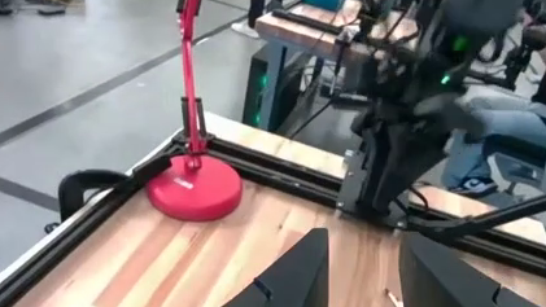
- estimated depth of the spot at (x=497, y=119) (m): 1.95
- camera-to-spot at (x=135, y=4) distance (m): 4.44
- the spot at (x=175, y=215) distance to camera (m): 0.64
- the spot at (x=306, y=261) z distance from camera (m): 0.08
- viewer distance to the spot at (x=493, y=135) (m): 1.98
- distance the spot at (x=135, y=4) to the spot at (x=256, y=181) (m): 4.19
- the spot at (x=232, y=115) depth (m): 2.77
- depth reading for the spot at (x=256, y=181) (m): 0.76
